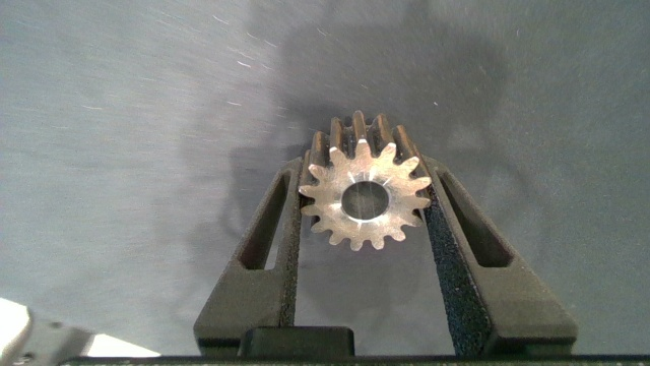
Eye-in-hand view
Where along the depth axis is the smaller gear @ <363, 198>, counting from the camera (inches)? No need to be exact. 4 inches.
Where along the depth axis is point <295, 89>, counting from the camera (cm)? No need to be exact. 12 centimetres.
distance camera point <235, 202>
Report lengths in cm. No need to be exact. 15 centimetres.
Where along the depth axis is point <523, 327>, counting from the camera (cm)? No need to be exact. 6 centimetres.
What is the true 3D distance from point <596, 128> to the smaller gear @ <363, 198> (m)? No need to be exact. 0.09 metres.
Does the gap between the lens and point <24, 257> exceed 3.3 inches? Yes.
